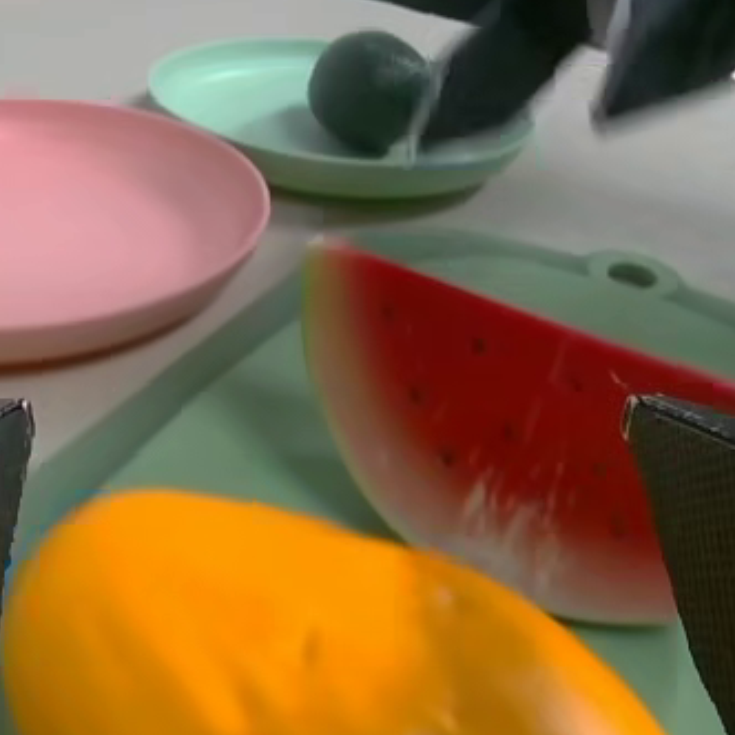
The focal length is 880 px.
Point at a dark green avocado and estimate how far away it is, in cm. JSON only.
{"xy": [368, 76], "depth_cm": 38.6}
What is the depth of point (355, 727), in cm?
10.3
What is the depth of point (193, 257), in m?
0.319
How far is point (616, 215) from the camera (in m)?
0.384
